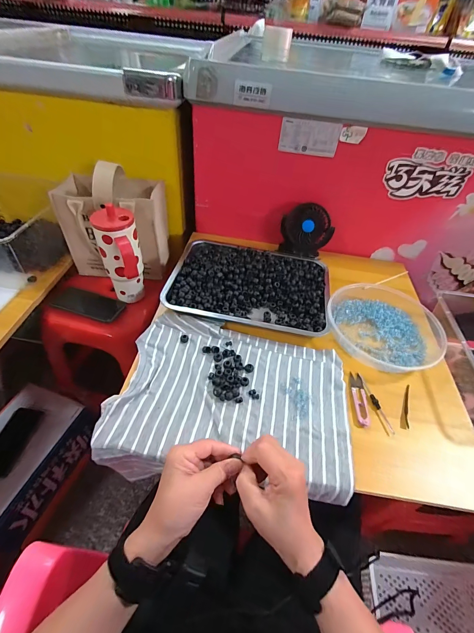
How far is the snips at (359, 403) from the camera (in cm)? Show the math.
Edge pixels: (355, 374), (364, 428)
Physical size ~ 9.5 cm
Size in the image = sqrt((364 - 355)**2 + (428 - 374)**2) = 55 px
Focal length ~ 290 px
Depth = focal length * physical size / size in the image = 290 * 9.5 / 55 = 50.1 cm
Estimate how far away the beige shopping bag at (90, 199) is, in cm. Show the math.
Edge pixels: (53, 211), (167, 211)
Physical size ~ 28.7 cm
Size in the image = 167 - 53 = 114 px
Depth = focal length * physical size / size in the image = 290 * 28.7 / 114 = 73.0 cm
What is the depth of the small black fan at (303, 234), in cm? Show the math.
Edge pixels: (280, 229), (334, 229)
Physical size ~ 13.7 cm
Size in the image = 334 - 280 = 54 px
Depth = focal length * physical size / size in the image = 290 * 13.7 / 54 = 73.6 cm
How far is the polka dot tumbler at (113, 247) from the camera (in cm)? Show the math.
Edge pixels: (106, 203), (137, 301)
Physical size ~ 23.0 cm
Size in the image = sqrt((137 - 106)**2 + (301 - 203)**2) = 103 px
Depth = focal length * physical size / size in the image = 290 * 23.0 / 103 = 64.8 cm
